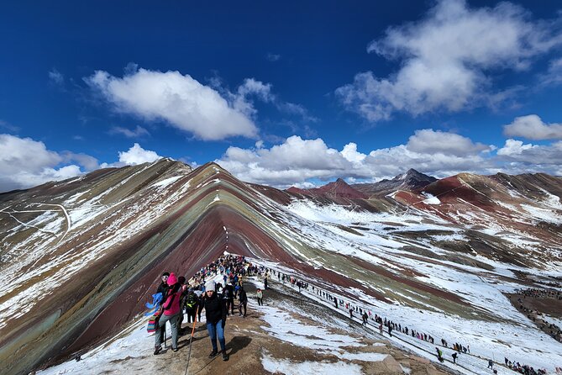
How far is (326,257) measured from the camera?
63750 millimetres

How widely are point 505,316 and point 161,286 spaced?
75917 mm

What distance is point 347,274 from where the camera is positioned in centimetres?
5794

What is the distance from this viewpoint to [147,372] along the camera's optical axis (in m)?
9.36

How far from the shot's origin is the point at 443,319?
161 ft

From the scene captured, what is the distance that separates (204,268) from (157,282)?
11.6m

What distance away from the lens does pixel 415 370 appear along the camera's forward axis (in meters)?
10.6

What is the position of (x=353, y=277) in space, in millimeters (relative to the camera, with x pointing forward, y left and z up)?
(56938, -13972, -17465)

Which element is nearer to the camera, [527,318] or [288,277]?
[288,277]

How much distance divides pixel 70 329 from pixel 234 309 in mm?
30691

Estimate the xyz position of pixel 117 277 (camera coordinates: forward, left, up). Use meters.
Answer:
(48.12, 26.78, -14.62)

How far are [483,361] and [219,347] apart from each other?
1389 inches

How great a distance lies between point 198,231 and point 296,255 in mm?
19008

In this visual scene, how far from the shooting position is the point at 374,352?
40.8ft

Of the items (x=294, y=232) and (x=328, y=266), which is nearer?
(x=328, y=266)

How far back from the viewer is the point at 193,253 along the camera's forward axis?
148 ft

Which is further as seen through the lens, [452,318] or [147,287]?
[452,318]

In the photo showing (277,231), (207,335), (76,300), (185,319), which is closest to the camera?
(207,335)

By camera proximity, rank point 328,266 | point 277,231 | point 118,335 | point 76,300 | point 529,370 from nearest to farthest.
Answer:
point 118,335 < point 529,370 < point 76,300 < point 328,266 < point 277,231

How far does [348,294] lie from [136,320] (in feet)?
96.9

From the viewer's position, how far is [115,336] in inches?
766

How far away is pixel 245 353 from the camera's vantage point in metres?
10.4

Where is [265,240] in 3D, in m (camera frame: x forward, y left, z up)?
(53.91, 2.77, -9.77)
